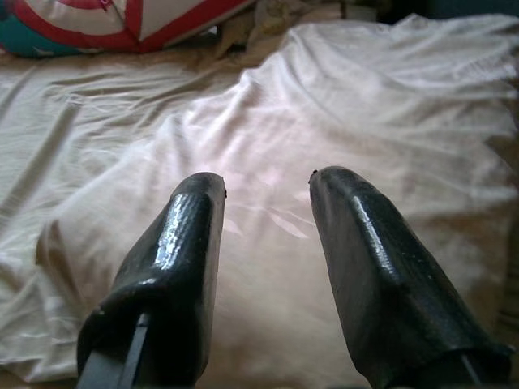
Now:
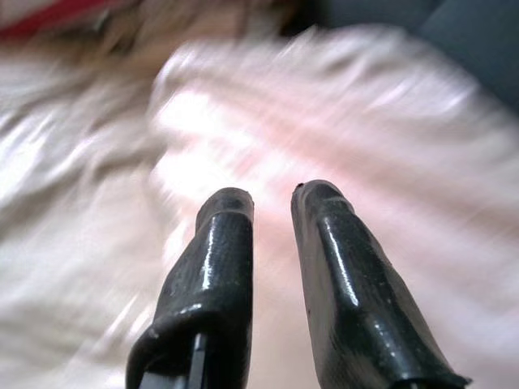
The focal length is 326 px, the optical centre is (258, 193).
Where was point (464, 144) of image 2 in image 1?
out of view
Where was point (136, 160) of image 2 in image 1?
hidden
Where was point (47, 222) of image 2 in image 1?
hidden
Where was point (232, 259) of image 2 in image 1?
on the gripper
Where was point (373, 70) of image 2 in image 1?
out of view
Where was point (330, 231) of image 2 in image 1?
on the gripper
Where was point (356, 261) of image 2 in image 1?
on the gripper
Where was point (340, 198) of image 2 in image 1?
on the gripper
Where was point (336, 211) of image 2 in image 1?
on the gripper
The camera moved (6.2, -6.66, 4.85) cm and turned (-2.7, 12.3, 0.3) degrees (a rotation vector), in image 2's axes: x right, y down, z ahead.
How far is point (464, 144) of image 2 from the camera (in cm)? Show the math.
Same point in image 1: out of view, so can't triangulate
Depth: about 29.4 cm
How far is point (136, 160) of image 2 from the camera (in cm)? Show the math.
Same point in image 1: hidden, so can't triangulate
Depth: about 45.0 cm
